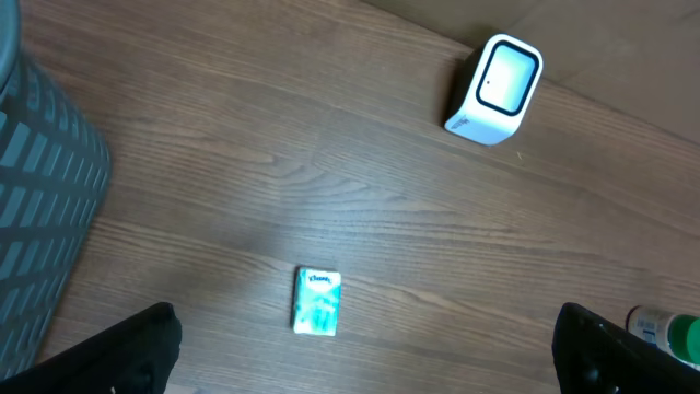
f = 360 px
Estimate how far from the lens the grey ribbed bin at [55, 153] is. Answer in a sentence.

The range from the camera to the grey ribbed bin is 9.7 inches.

To grab the grey ribbed bin, do I steer left or right? Answer in a sentence.

Relative to the gripper, the grey ribbed bin is on the left.

